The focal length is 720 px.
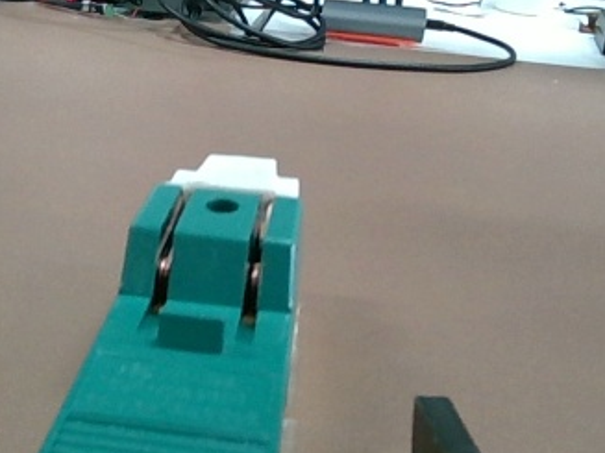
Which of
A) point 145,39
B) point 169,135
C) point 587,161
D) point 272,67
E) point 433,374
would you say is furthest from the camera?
point 145,39

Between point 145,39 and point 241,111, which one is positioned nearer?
point 241,111

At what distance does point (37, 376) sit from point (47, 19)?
0.476m

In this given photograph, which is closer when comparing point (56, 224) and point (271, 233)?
point (271, 233)

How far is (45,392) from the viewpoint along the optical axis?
18.9cm

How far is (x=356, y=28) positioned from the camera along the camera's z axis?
64.4 cm

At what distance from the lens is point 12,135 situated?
1.146ft

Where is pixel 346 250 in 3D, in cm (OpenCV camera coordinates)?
(1.6, 0.9, 27.6)

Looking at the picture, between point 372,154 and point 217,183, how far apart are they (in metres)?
0.180

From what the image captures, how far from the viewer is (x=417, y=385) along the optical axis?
208 millimetres

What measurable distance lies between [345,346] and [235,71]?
31.7 cm

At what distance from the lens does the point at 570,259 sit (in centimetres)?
28.8

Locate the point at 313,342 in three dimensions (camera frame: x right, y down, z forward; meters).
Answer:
(0.003, 0.035, 0.221)

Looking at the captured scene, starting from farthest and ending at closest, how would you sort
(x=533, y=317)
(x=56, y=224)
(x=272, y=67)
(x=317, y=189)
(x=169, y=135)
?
(x=272, y=67), (x=169, y=135), (x=317, y=189), (x=56, y=224), (x=533, y=317)

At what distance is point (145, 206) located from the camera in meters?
0.184

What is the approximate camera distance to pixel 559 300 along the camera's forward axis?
259mm

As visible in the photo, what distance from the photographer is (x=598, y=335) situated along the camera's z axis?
241 millimetres

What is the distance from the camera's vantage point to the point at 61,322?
0.217 m

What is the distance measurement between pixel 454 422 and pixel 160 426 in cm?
5.6

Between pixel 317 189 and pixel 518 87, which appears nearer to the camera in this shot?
pixel 317 189

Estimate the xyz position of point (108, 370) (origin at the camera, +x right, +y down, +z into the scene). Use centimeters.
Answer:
(-4.1, 3.0, 15.1)

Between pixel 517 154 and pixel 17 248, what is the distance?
26.4cm

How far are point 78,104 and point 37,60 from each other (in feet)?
0.338
